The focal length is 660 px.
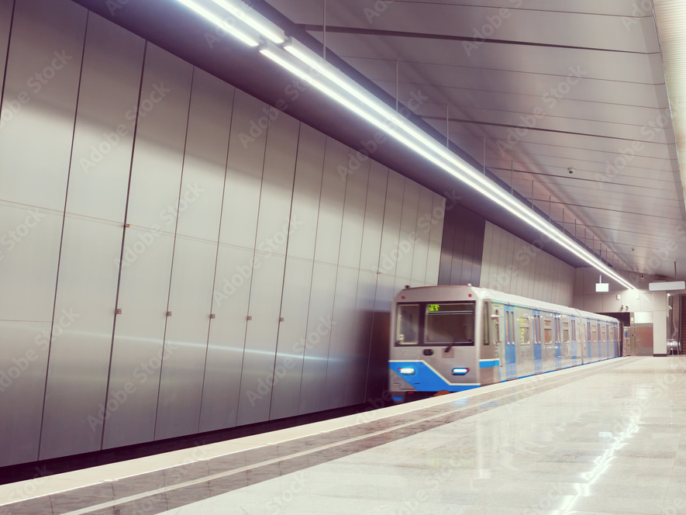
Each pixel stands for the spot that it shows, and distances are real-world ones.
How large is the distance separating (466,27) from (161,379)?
663 cm

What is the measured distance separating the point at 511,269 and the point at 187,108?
2044 cm

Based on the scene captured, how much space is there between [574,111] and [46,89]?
7.78 metres

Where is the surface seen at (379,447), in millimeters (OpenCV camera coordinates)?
(329, 1716, 5989)

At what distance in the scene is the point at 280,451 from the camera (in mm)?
5654

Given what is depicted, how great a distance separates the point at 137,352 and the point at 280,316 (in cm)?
407

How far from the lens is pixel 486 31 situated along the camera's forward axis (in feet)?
26.7

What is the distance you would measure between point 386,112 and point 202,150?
11.8 ft

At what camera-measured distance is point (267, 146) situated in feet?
41.0

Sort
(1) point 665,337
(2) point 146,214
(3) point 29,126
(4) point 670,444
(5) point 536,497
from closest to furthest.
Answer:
(5) point 536,497 → (4) point 670,444 → (3) point 29,126 → (2) point 146,214 → (1) point 665,337

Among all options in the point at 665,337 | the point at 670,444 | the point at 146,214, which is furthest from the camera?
the point at 665,337

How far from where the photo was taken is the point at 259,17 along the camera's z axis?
20.3ft

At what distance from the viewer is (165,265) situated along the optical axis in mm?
10138

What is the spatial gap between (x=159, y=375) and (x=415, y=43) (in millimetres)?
6131

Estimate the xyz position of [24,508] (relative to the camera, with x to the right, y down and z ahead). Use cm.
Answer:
(-174, 137, 357)

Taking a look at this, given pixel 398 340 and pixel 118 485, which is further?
pixel 398 340

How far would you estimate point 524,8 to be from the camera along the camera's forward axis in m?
7.30

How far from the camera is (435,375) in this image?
45.6ft

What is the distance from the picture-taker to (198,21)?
890cm

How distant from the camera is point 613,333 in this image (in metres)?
34.4

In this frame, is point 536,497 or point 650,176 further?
point 650,176

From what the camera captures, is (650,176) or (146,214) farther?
(650,176)

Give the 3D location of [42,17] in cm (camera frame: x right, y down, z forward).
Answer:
(-372, -297, 810)
